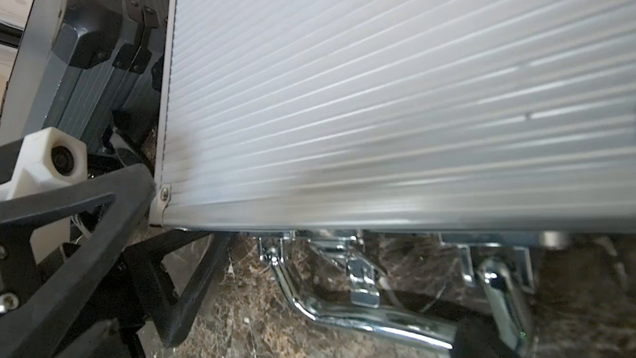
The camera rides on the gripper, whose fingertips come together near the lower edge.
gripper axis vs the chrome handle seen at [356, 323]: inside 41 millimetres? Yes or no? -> no
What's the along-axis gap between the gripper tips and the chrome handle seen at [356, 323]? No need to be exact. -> Approx. 40 millimetres.
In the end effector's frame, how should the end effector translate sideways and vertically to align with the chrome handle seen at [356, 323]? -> 29 millimetres to the right and 46 millimetres down.
